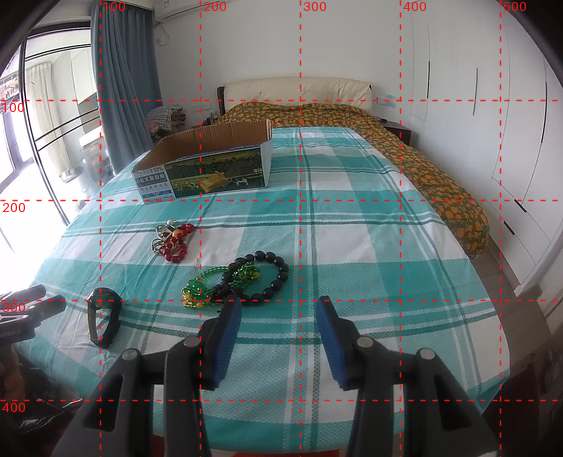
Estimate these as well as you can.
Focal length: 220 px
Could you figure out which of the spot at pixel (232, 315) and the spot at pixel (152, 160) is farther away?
the spot at pixel (152, 160)

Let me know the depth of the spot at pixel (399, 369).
about 6.2 centimeters

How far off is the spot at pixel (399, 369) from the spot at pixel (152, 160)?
about 56.9 centimeters

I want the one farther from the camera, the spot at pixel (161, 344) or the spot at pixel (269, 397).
the spot at pixel (161, 344)

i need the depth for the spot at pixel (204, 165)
about 35.4 centimeters

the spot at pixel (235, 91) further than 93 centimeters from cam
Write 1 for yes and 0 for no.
1

